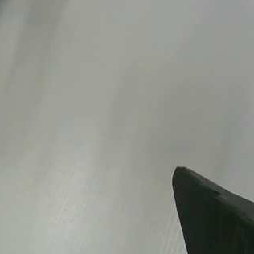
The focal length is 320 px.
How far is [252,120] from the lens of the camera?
1.224 ft

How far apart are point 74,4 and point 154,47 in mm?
171

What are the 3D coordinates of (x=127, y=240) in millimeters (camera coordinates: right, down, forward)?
(0, 142, 394)

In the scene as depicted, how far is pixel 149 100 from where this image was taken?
1.390ft

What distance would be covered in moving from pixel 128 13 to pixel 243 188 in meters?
0.29

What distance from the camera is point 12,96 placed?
0.52 metres

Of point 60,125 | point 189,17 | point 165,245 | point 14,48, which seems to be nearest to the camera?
point 165,245

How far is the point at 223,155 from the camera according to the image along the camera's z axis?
0.38 meters

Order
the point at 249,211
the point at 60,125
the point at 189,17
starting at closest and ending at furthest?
the point at 249,211
the point at 189,17
the point at 60,125

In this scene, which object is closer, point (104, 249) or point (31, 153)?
point (104, 249)

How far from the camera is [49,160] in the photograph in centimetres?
46.1

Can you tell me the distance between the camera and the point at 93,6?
495mm

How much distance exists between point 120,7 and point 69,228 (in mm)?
330

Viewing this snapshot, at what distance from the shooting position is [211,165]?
0.38m

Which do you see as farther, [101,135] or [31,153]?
[31,153]

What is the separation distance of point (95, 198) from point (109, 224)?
0.130 ft

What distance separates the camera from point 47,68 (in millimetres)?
500

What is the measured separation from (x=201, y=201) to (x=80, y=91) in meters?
0.37

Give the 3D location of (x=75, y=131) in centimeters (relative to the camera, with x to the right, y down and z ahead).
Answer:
(-7.5, 0.6, 45.5)

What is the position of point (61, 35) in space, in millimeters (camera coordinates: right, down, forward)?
(-107, -150, 506)

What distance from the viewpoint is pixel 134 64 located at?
0.44 metres

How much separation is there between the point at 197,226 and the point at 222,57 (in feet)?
1.05

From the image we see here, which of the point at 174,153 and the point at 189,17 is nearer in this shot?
the point at 174,153
